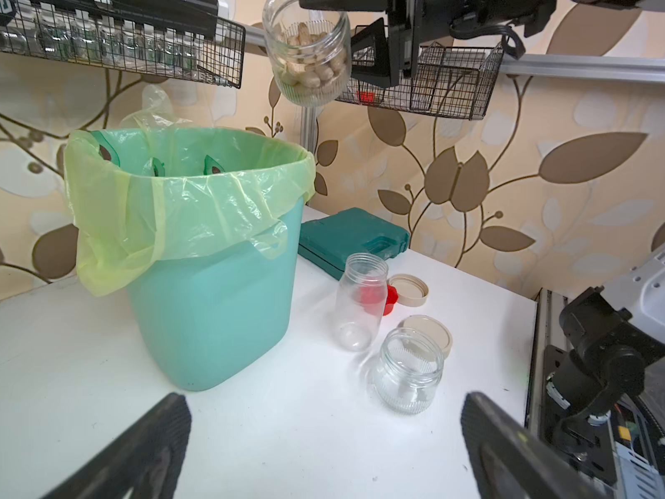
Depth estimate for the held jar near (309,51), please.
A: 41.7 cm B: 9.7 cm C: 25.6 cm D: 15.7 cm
C

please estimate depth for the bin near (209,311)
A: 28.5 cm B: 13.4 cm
A

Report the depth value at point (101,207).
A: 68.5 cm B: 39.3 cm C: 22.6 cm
C

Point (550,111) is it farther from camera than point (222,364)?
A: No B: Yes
B

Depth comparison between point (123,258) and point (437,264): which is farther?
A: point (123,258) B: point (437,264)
B

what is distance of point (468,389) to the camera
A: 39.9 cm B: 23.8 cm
A

